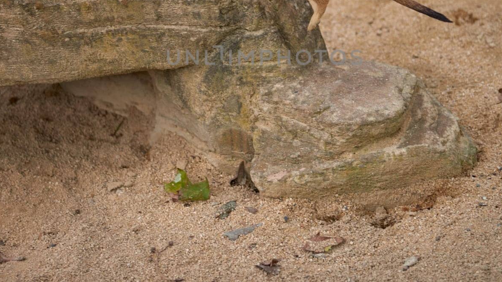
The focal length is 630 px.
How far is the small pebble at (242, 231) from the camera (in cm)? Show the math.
Opposite edges: (223, 235), (262, 224)
True size: about 16.0 cm
Apparent size = sqrt((262 - 223)^2 + (235 - 224)^2) = 41 px
Depth = focal length * true size / apparent size = 630 * 16.0 / 41 = 245.9 cm
